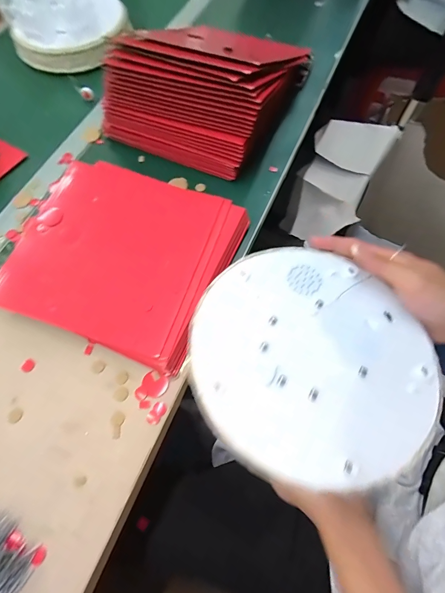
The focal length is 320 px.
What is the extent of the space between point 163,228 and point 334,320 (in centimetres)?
24.1

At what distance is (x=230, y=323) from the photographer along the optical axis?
0.284m

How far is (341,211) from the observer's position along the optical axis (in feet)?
1.936

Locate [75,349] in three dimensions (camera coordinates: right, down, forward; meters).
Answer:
(-0.168, 0.061, 0.368)

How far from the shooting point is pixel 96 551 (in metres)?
0.286

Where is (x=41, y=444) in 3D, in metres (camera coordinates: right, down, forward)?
(-0.183, 0.150, 0.326)

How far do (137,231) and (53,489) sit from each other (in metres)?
0.291

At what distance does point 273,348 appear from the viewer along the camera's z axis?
0.275 metres

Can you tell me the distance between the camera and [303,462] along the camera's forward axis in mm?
233

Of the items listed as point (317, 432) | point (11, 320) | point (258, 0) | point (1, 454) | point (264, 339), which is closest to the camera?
point (317, 432)

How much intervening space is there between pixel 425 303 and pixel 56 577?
40.2 centimetres

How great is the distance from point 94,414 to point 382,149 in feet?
2.395

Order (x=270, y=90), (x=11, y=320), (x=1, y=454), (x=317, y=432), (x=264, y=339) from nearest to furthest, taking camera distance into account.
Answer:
1. (x=317, y=432)
2. (x=264, y=339)
3. (x=1, y=454)
4. (x=11, y=320)
5. (x=270, y=90)

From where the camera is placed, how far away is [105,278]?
38.2 centimetres

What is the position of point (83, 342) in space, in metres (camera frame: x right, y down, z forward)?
(-0.160, 0.053, 0.370)

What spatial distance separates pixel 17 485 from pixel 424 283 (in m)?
0.419

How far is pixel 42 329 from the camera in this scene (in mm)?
373

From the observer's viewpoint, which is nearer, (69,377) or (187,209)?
(69,377)

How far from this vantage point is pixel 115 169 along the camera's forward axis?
1.469 feet

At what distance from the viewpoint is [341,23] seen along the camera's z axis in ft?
2.681

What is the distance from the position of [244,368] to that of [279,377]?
0.029 meters

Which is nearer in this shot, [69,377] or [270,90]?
[69,377]

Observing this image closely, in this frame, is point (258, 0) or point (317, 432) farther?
point (258, 0)
